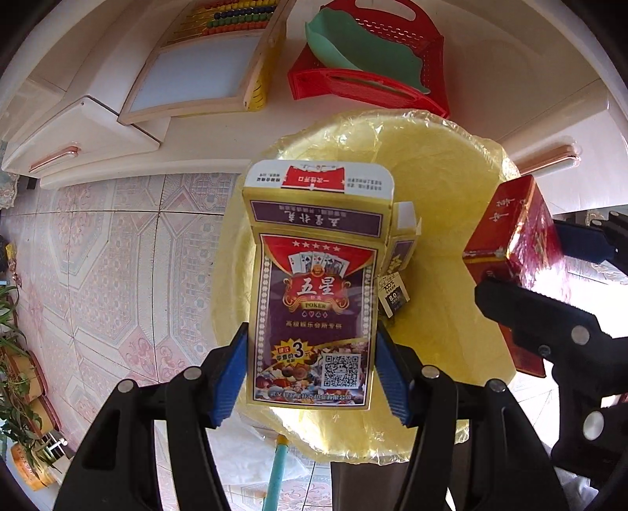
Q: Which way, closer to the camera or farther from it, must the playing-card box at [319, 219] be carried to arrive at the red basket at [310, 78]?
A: farther
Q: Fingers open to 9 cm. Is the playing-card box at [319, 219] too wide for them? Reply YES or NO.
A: NO
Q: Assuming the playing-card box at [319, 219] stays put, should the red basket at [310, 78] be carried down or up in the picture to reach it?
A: down
